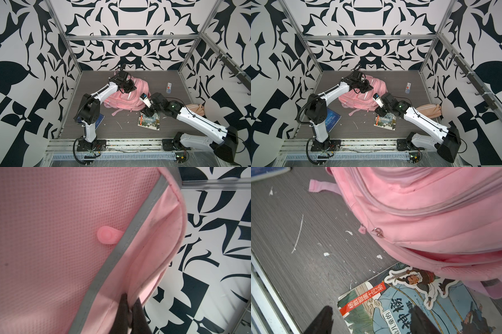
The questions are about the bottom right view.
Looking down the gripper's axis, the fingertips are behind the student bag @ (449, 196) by 3.0 inches.
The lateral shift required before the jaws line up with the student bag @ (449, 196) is 3.1 inches right.
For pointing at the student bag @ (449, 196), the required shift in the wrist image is up.
